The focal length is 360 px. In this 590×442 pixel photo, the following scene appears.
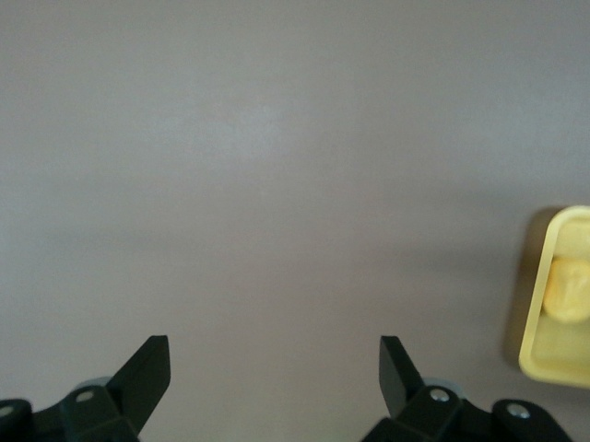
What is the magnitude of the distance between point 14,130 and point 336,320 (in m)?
0.656

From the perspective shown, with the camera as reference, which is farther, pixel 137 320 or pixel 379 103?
pixel 137 320

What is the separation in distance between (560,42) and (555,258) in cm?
29.3

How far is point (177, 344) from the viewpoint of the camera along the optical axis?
2.124 feet

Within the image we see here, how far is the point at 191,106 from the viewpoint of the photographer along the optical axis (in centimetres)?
56.7

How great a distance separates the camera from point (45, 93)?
0.608 meters

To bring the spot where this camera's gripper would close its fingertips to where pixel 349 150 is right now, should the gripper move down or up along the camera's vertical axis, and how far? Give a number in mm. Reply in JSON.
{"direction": "up", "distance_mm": 174}

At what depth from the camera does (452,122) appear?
1.657 ft

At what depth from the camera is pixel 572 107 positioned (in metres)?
0.476

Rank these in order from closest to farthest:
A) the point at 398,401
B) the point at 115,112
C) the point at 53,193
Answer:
the point at 398,401
the point at 115,112
the point at 53,193

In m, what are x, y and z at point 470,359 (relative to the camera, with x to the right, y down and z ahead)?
(0.272, 0.212, 0.558)

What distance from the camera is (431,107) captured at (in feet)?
1.660

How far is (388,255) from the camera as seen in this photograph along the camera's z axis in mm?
553

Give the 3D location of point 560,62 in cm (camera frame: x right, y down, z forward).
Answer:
(34.7, -21.6, 46.9)

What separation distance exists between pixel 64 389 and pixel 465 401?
0.845 metres

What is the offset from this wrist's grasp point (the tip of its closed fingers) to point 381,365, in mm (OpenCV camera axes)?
(44, -5, -20)

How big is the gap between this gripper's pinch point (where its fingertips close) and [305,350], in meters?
0.466

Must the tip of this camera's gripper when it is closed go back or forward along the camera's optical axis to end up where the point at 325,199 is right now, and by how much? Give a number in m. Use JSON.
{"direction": "forward", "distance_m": 0.391}

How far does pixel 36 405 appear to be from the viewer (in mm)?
732

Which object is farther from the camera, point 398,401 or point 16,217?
point 16,217

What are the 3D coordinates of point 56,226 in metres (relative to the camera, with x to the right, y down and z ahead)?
(-0.443, 0.004, 0.650)

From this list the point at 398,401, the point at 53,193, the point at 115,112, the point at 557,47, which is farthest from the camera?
the point at 53,193

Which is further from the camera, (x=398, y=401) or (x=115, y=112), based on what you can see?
(x=115, y=112)

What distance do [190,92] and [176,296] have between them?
1.139 feet

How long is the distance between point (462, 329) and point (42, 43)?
827mm

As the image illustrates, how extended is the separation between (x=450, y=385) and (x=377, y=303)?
178mm

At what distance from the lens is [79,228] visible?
25.30 inches
